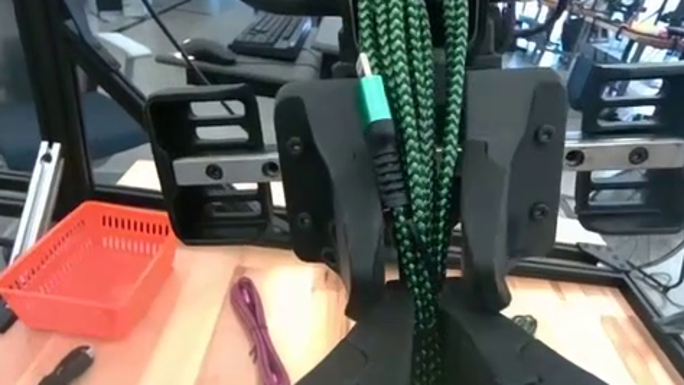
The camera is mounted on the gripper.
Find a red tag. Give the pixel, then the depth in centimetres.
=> I can't find the red tag in this picture.
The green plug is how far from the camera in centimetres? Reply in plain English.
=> Estimated at 10.5 cm.
